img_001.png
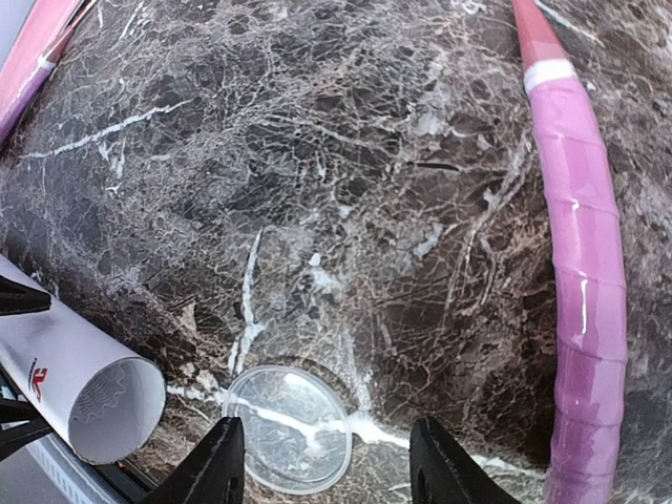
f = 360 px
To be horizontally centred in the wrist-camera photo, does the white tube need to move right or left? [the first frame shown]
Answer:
Right
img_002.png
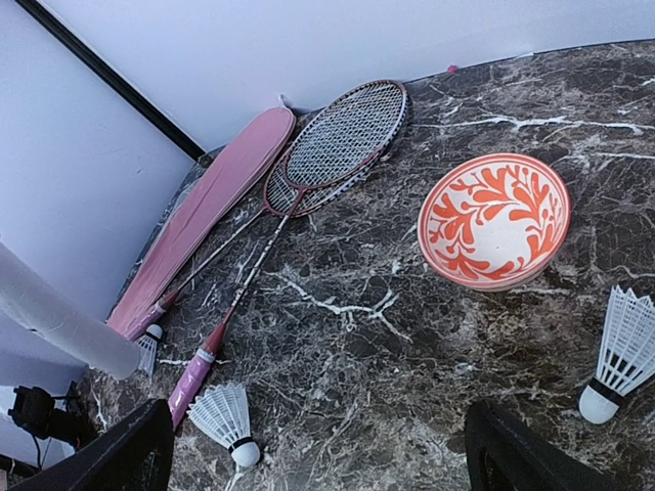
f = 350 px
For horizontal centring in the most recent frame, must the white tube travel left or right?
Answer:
Right
